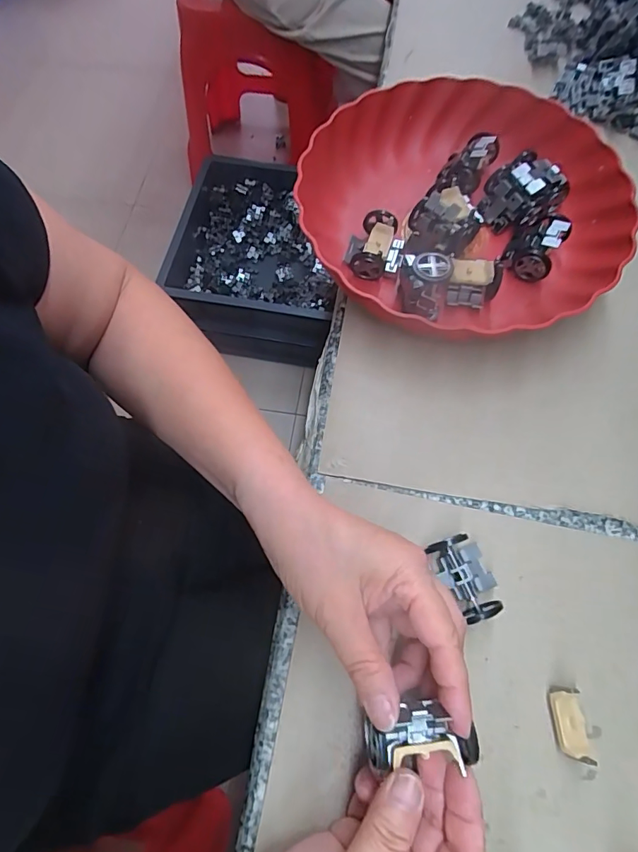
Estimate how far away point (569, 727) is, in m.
0.25
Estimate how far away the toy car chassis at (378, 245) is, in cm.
37.0
